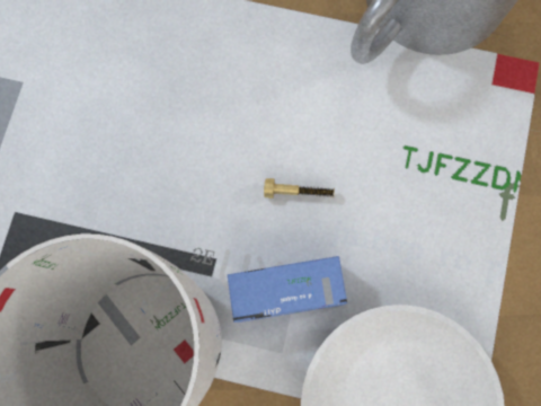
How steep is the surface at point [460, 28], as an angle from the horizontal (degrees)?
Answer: about 86 deg
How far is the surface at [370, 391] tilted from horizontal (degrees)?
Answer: about 0 deg
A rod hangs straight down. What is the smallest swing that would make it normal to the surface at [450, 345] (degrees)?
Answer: about 47 deg
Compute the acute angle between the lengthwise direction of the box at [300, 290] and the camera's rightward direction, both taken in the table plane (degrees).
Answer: about 8 deg
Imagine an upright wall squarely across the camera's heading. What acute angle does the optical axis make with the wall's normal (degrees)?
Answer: about 77 deg
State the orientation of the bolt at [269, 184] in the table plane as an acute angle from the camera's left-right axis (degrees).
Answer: about 5 deg
